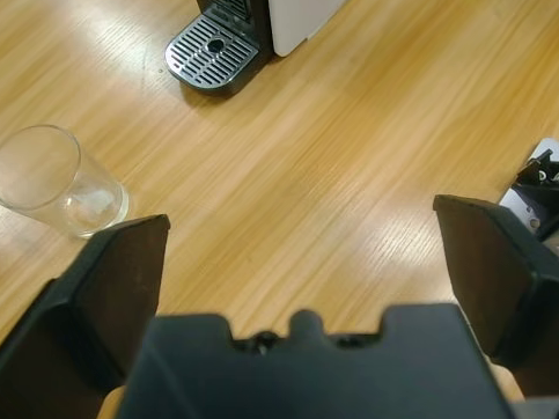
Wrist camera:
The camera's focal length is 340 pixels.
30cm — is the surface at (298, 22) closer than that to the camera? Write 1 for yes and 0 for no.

0

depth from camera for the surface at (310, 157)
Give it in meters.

Approximately 0.356m.

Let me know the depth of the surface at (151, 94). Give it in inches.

It's about 15.5in away.

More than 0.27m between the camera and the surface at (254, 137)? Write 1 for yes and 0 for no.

1

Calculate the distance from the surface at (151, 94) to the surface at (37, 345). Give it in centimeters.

Close to 37.0cm.

